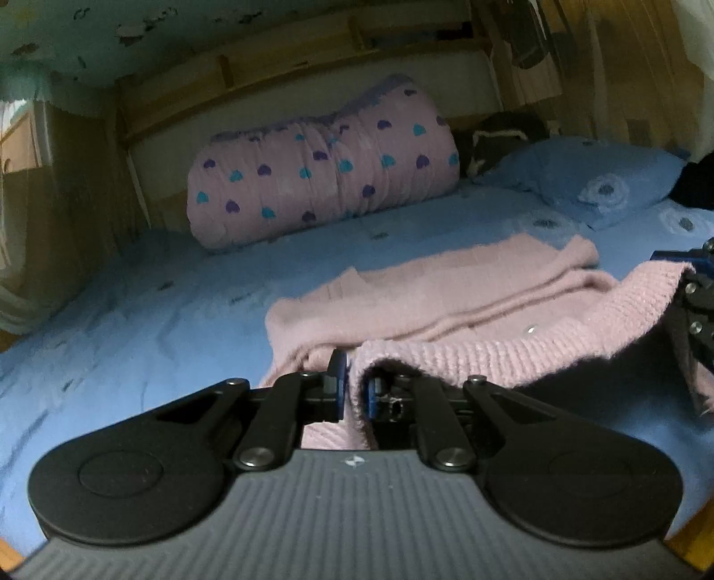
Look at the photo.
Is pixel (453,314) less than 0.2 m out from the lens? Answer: No.
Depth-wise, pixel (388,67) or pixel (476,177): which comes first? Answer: Pixel (476,177).
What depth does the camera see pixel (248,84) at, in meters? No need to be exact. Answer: 1.3 m.
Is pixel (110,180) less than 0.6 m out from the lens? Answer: No.
